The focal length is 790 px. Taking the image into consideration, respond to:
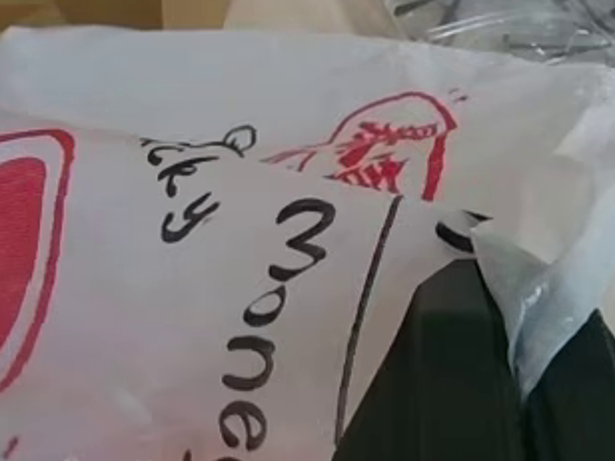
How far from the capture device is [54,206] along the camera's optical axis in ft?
0.462

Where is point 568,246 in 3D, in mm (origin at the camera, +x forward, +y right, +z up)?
(77, 26, -2)

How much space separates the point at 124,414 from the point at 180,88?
74mm

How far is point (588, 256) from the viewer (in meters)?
0.075

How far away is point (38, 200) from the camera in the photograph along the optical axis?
0.143 meters

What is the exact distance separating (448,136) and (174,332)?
2.20 inches

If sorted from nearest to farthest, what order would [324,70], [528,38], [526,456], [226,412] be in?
[526,456], [226,412], [324,70], [528,38]

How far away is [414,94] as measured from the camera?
151 mm

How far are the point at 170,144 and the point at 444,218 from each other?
6.2 centimetres

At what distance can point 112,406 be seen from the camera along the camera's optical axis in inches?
4.60

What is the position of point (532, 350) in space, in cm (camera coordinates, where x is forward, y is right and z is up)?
(7.1, 2.1, -1.1)

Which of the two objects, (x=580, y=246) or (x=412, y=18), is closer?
(x=580, y=246)

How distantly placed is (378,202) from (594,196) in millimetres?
35

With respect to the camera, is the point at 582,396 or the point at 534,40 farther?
the point at 534,40

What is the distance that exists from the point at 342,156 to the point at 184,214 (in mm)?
32

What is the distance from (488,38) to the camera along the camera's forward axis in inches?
15.26

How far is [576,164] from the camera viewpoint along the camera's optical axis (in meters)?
0.098

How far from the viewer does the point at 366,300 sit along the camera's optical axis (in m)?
0.105

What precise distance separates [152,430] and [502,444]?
64 millimetres

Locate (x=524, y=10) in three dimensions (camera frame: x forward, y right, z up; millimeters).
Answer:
(401, 113, 115)

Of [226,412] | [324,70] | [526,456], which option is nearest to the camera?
[526,456]

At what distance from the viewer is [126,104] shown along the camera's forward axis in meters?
0.165

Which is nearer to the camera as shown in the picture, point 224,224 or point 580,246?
point 580,246
